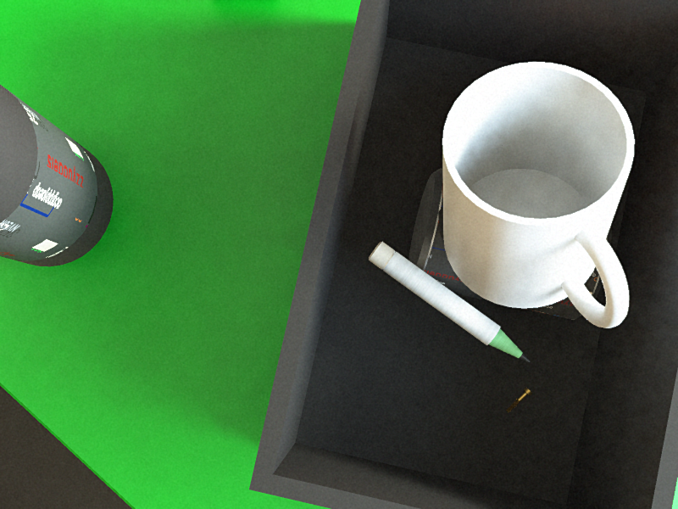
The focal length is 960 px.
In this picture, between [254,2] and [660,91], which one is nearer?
[660,91]

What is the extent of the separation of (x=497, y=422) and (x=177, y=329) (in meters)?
0.221

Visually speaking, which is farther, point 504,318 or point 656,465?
point 504,318

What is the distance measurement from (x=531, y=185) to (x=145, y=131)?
27.6cm

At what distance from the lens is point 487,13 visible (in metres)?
0.574

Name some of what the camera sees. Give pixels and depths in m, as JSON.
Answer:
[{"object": "mug", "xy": [536, 170], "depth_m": 0.531}, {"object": "marker", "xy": [443, 299], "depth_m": 0.564}]

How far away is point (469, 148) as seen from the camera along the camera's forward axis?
0.490m

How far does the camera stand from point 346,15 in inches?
26.09

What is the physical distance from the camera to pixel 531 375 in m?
0.632

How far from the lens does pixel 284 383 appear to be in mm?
469

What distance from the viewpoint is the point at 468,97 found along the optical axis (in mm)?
445

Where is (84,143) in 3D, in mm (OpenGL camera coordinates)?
(-175, 76, -657)

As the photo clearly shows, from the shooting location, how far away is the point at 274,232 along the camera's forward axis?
0.648 meters

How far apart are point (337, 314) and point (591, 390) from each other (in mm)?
173

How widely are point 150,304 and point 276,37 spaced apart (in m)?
0.203

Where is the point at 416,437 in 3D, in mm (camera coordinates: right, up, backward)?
(51, -120, -629)

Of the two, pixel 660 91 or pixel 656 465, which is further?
pixel 660 91

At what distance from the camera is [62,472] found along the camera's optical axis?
134.0cm
